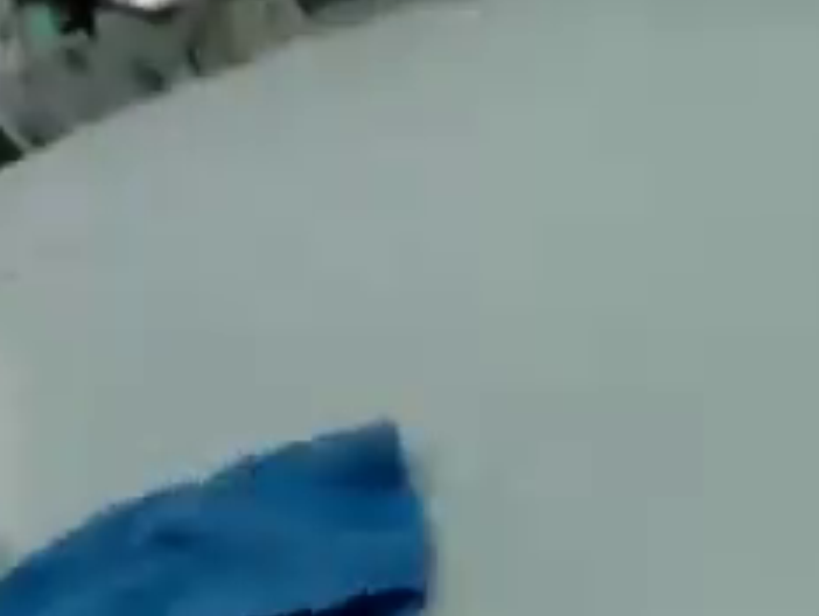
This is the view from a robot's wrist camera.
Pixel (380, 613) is 0 millimetres above the tabletop.
